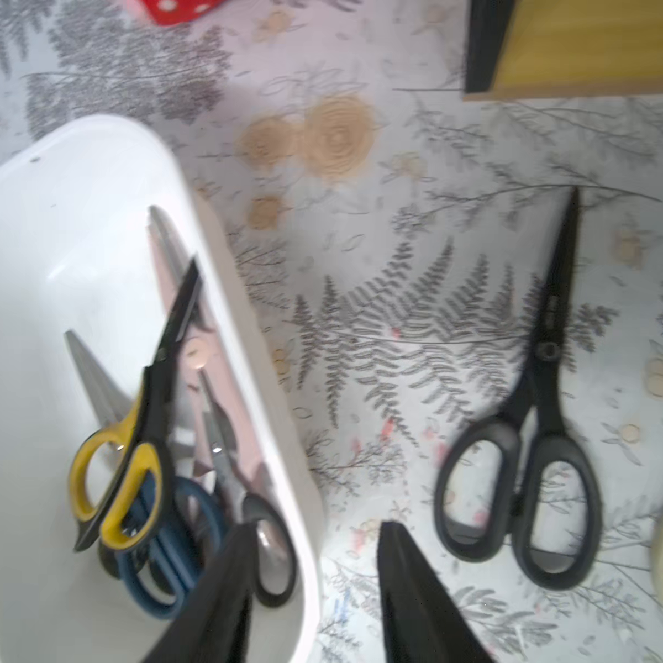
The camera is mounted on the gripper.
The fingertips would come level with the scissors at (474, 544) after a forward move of 2.2 inches.
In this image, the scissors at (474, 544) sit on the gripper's right.
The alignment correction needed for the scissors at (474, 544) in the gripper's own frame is 3.0 inches to the right and 3.1 inches down.
